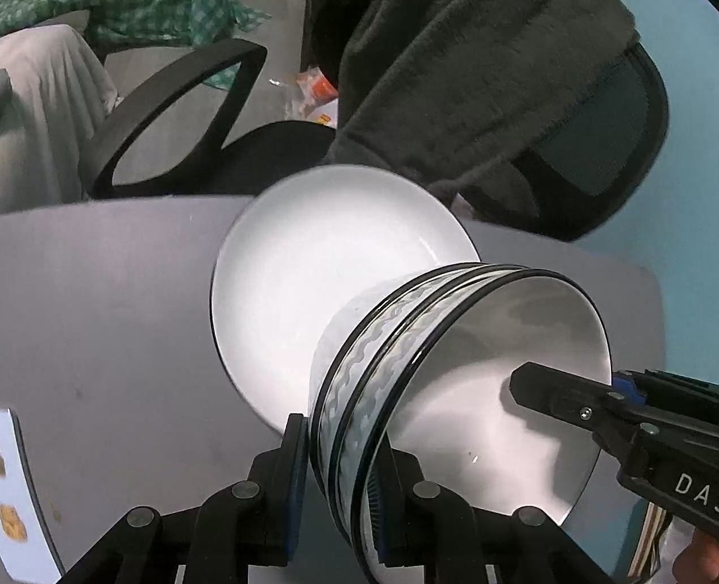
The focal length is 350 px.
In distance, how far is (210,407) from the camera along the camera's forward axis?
193 mm

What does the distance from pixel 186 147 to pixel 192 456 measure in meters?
0.958

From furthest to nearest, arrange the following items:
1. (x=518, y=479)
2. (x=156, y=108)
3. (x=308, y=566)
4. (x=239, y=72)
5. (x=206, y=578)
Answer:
(x=239, y=72), (x=156, y=108), (x=308, y=566), (x=518, y=479), (x=206, y=578)

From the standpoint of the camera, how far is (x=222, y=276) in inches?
6.71

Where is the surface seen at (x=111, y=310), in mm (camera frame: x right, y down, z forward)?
(-160, 8, 184)

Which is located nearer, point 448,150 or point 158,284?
point 158,284

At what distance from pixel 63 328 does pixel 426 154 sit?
44.2cm

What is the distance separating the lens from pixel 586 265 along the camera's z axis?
33.8 cm

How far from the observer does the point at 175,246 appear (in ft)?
0.682

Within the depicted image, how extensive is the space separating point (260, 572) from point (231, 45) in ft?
1.712

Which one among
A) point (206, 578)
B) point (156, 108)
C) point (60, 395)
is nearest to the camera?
point (206, 578)

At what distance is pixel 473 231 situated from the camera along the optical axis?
282mm

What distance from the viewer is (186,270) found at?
20.8 cm

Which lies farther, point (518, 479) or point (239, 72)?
point (239, 72)

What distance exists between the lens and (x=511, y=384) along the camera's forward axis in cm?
13.9

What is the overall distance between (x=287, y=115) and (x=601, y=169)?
36.68 inches

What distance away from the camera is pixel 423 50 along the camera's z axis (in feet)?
1.060

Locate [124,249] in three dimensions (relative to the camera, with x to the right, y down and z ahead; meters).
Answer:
(-0.156, -0.033, 0.194)

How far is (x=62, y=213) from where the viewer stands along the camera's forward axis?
0.180 metres

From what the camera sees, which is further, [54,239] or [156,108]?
[156,108]

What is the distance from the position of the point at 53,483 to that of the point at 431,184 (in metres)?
0.534

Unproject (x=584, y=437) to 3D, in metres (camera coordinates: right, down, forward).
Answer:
(0.101, 0.060, 0.121)

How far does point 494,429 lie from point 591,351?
57 mm
